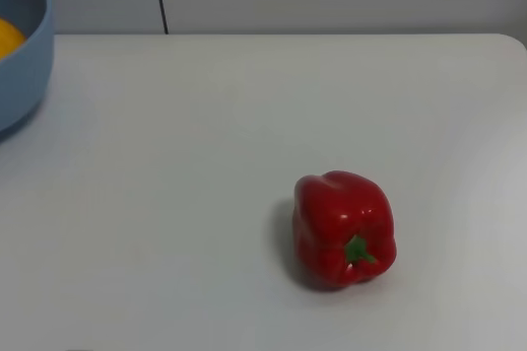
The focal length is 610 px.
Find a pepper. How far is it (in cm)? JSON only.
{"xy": [342, 243], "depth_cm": 42.9}
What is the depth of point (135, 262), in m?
0.458
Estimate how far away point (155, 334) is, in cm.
42.1
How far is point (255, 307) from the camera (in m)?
0.440
